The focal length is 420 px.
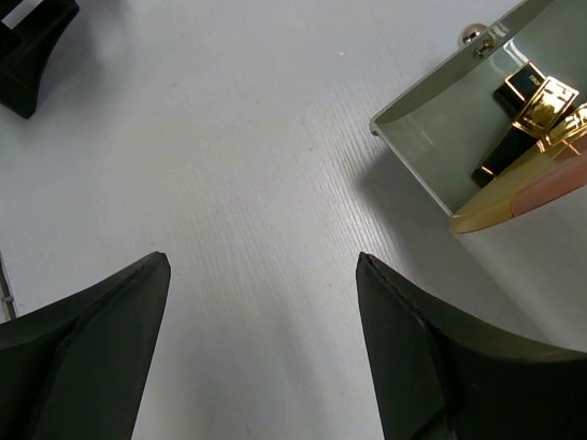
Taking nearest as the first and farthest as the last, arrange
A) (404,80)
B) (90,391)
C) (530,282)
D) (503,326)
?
(90,391)
(530,282)
(503,326)
(404,80)

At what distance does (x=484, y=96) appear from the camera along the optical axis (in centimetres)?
33.2

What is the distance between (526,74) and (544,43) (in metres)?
0.027

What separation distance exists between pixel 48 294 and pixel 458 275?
1.134 ft

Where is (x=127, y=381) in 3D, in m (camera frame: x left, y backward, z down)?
(0.044, -0.110, 0.043)

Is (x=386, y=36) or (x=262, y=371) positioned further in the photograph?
(x=386, y=36)

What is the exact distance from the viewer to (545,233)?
0.166 metres

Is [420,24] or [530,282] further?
[420,24]

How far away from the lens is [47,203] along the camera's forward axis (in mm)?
370

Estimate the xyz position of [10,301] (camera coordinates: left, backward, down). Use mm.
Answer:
(250, -360, 72)

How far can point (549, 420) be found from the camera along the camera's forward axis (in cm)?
5.2

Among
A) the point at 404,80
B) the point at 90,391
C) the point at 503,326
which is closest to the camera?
the point at 90,391

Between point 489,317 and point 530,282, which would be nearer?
point 530,282

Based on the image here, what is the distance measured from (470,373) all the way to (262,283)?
28.9 centimetres

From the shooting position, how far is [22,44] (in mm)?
307

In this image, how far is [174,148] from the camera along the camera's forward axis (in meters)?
0.368

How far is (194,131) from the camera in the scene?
1.212ft

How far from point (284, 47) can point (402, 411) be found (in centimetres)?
34.1

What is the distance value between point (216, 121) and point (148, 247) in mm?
125

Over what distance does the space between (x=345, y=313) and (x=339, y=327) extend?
12mm

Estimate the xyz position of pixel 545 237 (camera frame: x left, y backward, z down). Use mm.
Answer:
(-99, -167, 7)

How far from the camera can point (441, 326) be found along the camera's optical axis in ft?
0.280

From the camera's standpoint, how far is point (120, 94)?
38.0 cm
